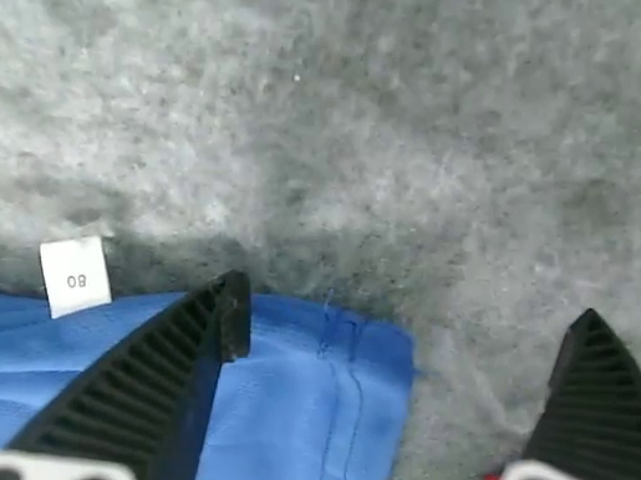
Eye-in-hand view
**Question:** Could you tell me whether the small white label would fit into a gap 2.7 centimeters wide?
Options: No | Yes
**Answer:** Yes

